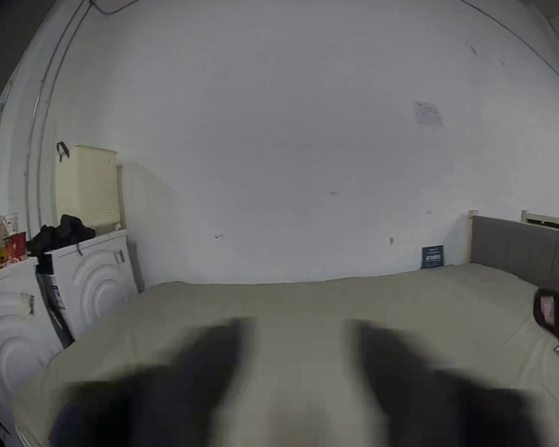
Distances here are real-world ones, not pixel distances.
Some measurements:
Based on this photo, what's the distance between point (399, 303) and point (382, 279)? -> Roughly 282 millimeters
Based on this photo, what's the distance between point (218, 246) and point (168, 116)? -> Roughly 863 millimeters
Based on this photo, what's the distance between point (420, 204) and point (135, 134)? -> Roughly 1858 millimeters
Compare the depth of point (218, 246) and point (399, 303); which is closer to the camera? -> Point (399, 303)
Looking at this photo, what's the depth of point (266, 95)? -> Roughly 1067 millimeters
